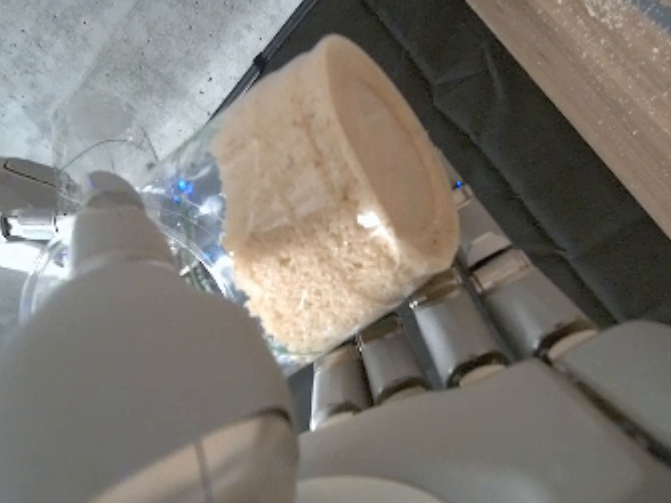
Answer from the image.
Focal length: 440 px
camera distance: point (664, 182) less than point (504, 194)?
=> yes
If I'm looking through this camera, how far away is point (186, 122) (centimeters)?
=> Seen from the camera, point (186, 122) lies at a depth of 105.8 cm.
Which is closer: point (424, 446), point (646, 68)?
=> From the camera's viewpoint, the closer of point (424, 446) and point (646, 68) is point (424, 446).
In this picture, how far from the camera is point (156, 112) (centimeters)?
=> From the viewpoint of this photo, point (156, 112) is 101.4 cm away.
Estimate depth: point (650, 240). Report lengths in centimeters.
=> From the viewpoint of this photo, point (650, 240) is 44.3 cm away.
